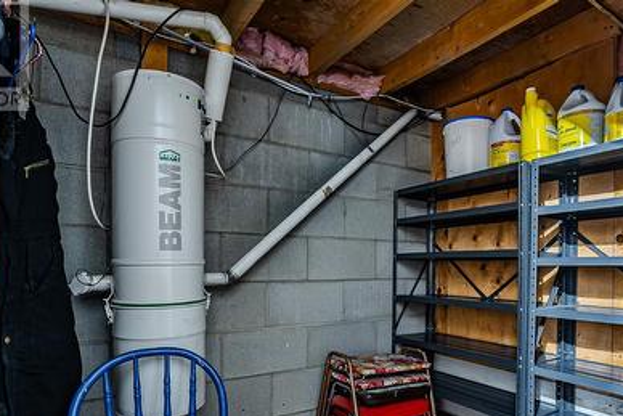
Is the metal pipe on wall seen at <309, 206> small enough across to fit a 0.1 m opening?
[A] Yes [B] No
A
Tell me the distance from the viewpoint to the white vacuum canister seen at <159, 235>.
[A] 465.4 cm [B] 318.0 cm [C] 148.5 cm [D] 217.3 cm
C
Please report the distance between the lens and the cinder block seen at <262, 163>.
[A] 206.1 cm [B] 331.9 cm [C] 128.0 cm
A
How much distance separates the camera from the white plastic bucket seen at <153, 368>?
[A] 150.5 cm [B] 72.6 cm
A
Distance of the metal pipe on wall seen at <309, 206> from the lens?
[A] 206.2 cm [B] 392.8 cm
A
